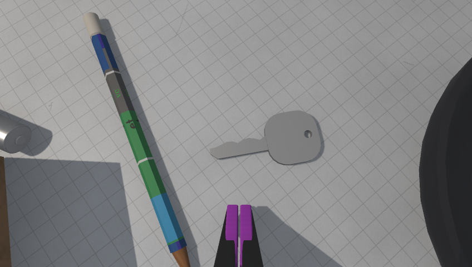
Prompt: Need the left-right offset of the pencil at (137, 142) wrt the fingertips.
Response: 1.9 inches to the left

Prompt: Given the gripper's current pointing direction, how far ahead of the fingertips is the key at (279, 140)?
Response: 0.9 inches

Prompt: Which is closest to the pincers, point (444, 34) or point (289, 23)?
Response: Point (289, 23)

